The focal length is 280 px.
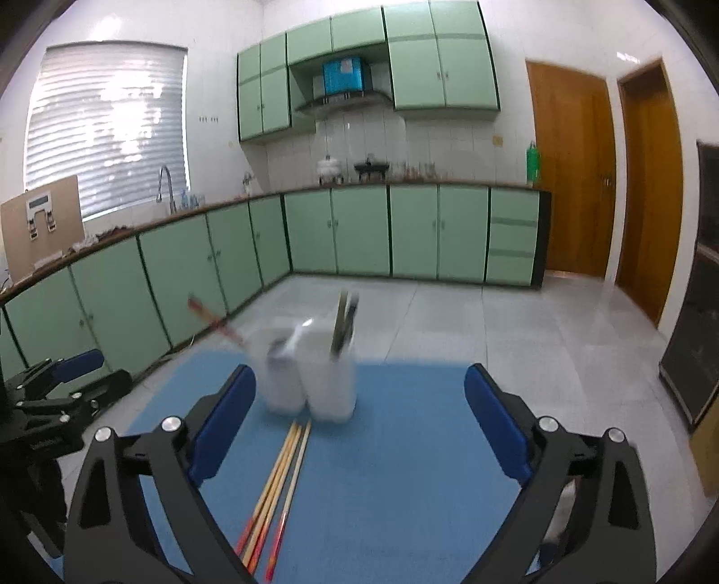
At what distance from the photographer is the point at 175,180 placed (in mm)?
1681

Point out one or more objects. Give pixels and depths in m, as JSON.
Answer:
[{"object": "blue table", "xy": [404, 449], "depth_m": 0.309}, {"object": "white two-compartment utensil holder", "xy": [311, 374], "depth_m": 0.325}]

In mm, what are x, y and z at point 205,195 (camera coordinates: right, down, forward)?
(-1334, -847, 1983)

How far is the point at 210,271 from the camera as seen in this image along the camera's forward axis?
1.548 metres

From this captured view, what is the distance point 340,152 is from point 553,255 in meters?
2.221

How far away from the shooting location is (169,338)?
130.4cm

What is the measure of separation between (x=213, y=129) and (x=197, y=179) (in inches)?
20.31

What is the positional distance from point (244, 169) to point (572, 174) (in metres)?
3.083

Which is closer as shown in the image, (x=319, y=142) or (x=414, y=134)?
(x=414, y=134)

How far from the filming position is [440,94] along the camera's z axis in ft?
4.999

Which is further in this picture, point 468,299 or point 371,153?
point 371,153

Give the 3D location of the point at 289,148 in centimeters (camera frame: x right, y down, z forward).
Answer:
(-74.9, -151.7, 253.3)

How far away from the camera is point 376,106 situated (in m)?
2.039

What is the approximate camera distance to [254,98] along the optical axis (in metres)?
1.965

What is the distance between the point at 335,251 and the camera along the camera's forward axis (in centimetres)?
225.5

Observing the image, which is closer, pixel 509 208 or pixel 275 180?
pixel 509 208

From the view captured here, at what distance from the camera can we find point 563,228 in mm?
1934

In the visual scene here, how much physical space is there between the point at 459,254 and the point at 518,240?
453 millimetres
